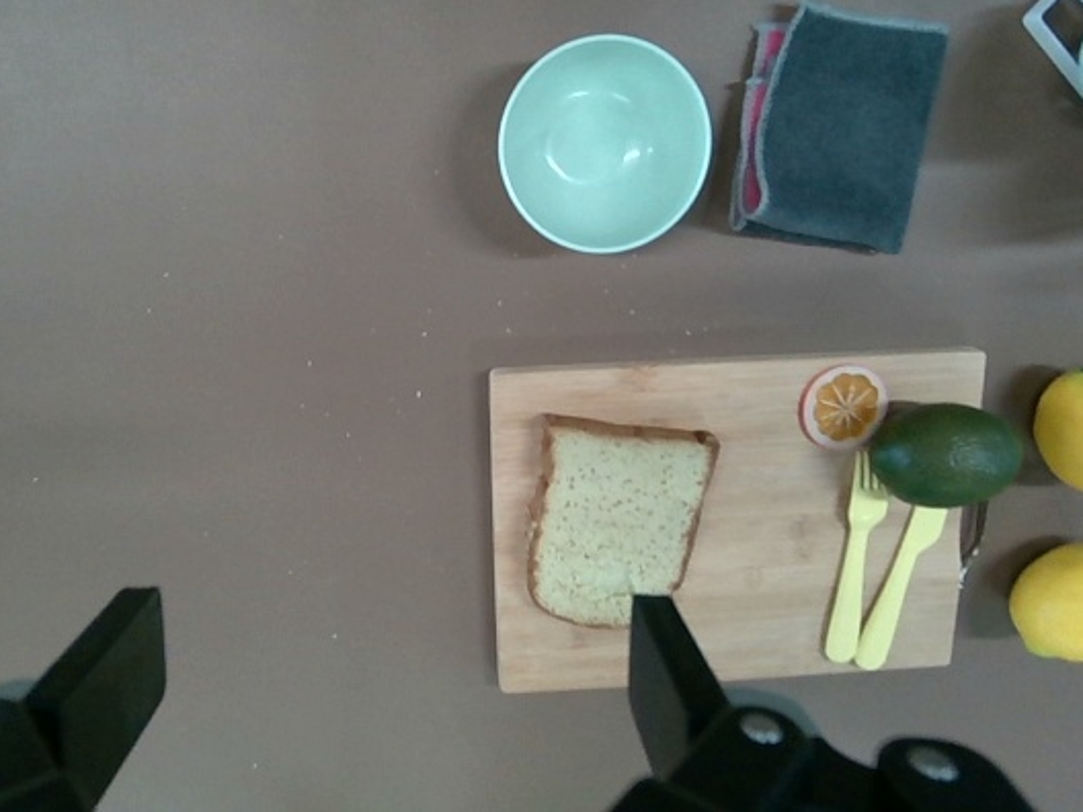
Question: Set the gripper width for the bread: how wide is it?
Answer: 4 inches

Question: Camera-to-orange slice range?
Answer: 20 inches

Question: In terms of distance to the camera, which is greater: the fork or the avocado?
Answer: the fork

